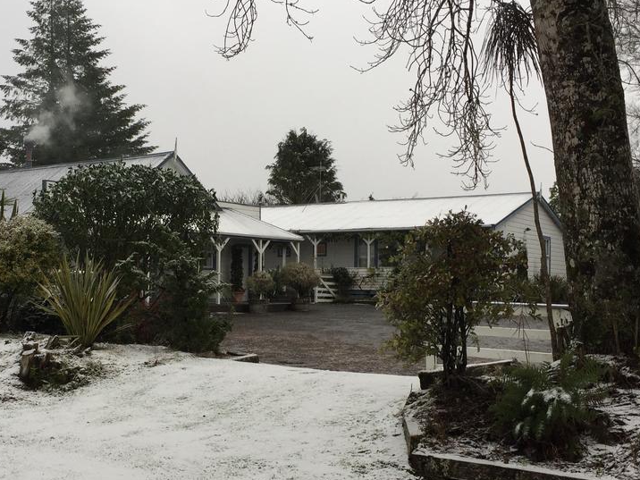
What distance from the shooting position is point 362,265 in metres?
31.7

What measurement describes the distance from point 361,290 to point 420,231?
2449cm

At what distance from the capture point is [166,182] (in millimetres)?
12119

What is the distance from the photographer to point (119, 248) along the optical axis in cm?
1171

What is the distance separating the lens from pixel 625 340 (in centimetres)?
582

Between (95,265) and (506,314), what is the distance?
776 cm

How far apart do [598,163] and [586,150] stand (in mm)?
142

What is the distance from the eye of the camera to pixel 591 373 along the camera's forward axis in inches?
198

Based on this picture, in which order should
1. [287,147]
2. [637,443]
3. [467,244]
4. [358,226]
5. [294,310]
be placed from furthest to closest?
[287,147] > [358,226] > [294,310] > [467,244] > [637,443]

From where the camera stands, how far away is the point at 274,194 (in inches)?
2316

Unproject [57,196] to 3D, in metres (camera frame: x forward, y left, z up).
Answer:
(11.91, 4.59, 0.77)

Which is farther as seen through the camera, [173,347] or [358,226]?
[358,226]

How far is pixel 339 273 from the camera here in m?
29.9

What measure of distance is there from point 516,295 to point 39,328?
7817mm

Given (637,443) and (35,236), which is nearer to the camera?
(637,443)

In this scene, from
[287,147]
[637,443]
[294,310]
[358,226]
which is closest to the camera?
[637,443]

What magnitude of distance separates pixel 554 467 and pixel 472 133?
15.7 feet

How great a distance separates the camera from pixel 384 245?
22.9 ft

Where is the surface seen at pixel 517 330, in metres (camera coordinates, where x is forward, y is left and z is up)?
(6.90, -1.91, -0.89)

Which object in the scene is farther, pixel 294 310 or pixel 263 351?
pixel 294 310

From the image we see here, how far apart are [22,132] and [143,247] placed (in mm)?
35430

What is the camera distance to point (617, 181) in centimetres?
603

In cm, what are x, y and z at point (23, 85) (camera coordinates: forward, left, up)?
(4314, 1867, 973)
